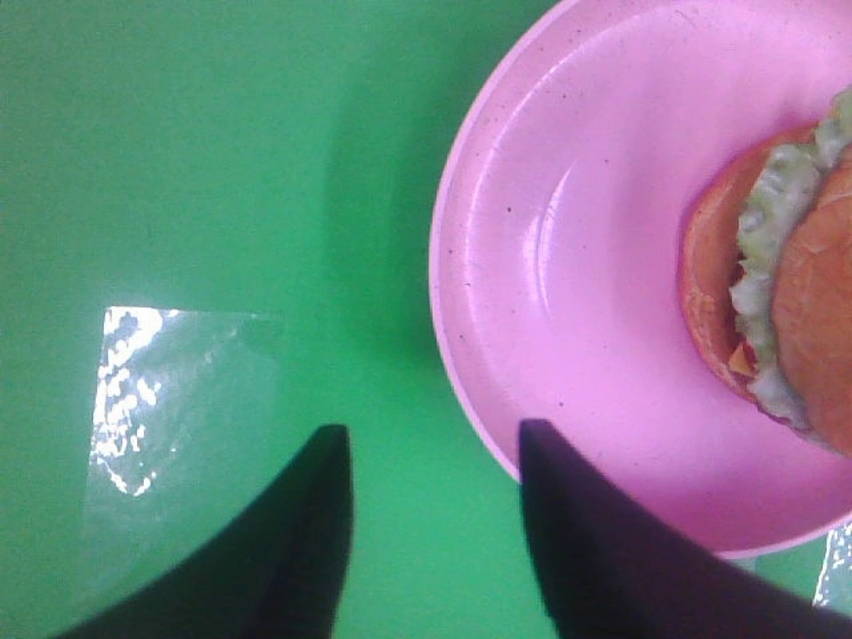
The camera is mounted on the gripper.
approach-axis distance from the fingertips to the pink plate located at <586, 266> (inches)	5
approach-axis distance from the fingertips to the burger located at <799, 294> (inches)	3
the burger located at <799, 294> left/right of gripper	right
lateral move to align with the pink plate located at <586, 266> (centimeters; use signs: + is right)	6
